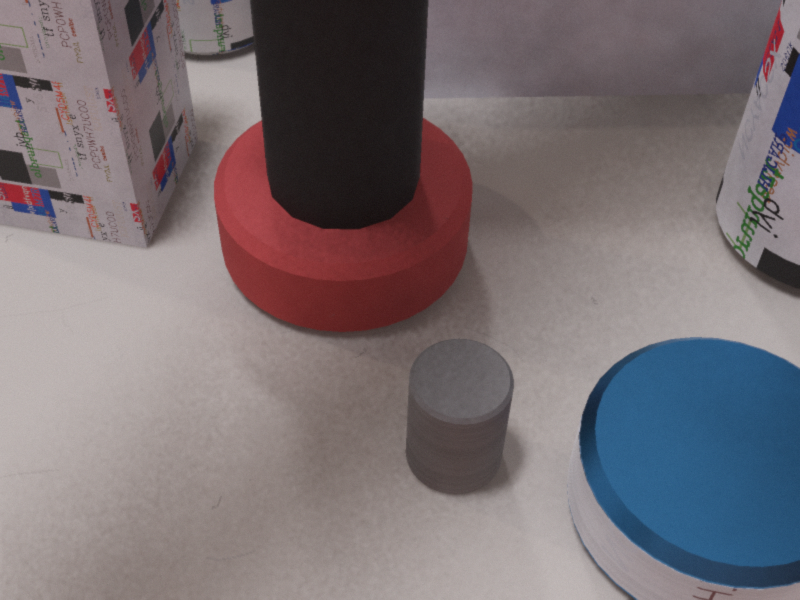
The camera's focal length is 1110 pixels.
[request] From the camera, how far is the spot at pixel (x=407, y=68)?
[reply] 335 mm
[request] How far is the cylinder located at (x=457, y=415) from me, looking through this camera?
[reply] 318 mm
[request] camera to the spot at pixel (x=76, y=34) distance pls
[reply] 340 mm
